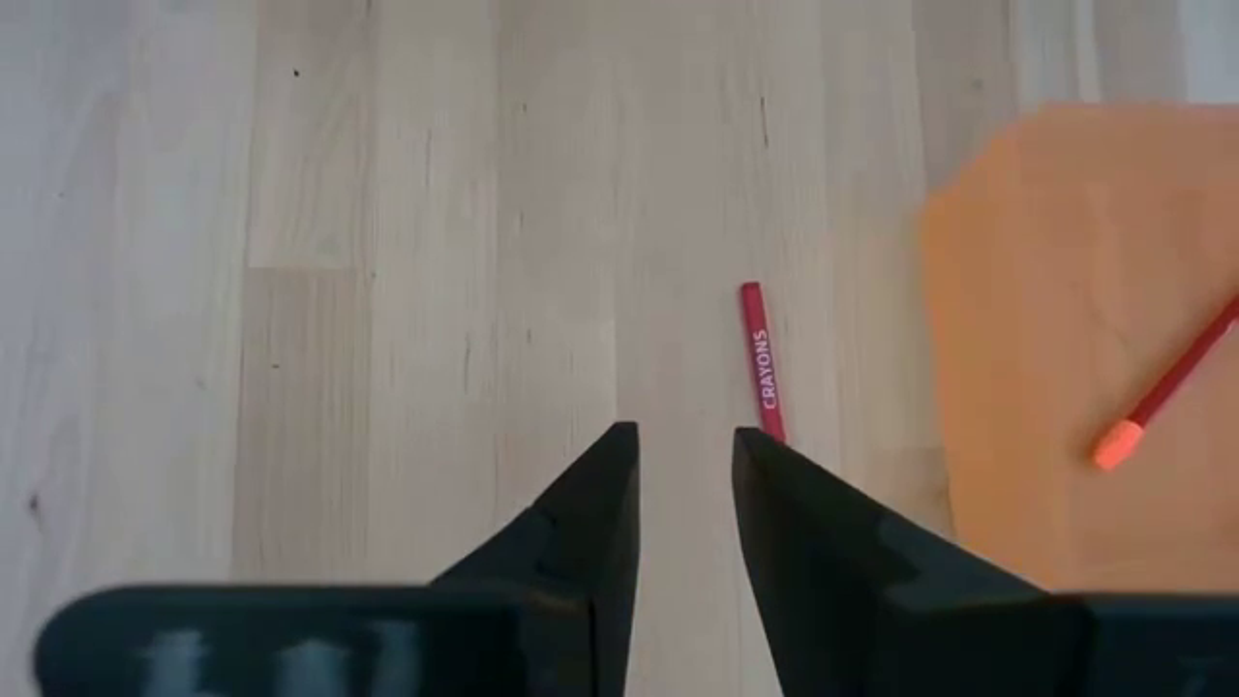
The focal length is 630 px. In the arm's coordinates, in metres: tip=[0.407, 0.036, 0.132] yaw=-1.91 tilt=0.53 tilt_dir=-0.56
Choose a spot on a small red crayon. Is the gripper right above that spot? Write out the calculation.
Small red crayon: at (763, 364)
Going straight down, the gripper lands at: (603, 448)
Offset right in the image ~ 0.065 m
Offset up in the image ~ 0.035 m
Image right, in the arm's axes = (cos(yaw), sin(yaw)) = (cos(-1.91), sin(-1.91)) = (-0.333, -0.943)
Image up, in the arm's axes = (-sin(yaw), cos(yaw)) = (0.943, -0.333)
Move = offset right * image right + offset up * image up = 0.065 * (-0.333, -0.943) + 0.035 * (0.943, -0.333) = (0.011, -0.073) m
Target = tip + move = (0.407, 0.036) + (0.011, -0.073) = (0.418, -0.037) m
Length of the move = sqrt(0.011**2 + (-0.073)**2) = 0.074 m
Lined up (within 0.02 m)? 0.074 >= 0.02, so no
